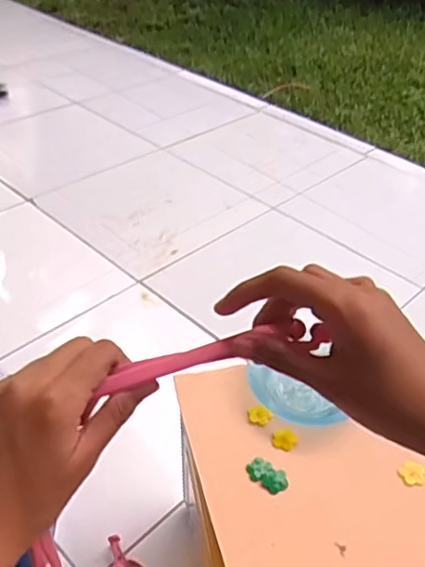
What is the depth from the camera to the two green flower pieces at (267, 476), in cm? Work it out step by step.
Edge pixels: (247, 463), (286, 489)
Physical span across the view: about 4.3 cm
Span in pixels = sqrt((286 - 247)^2 + (489 - 463)^2) = 47 px
Focal length: about 580 px
Depth = focal length * physical span / span in pixels = 580 * 4.3 / 47 = 53.1 cm
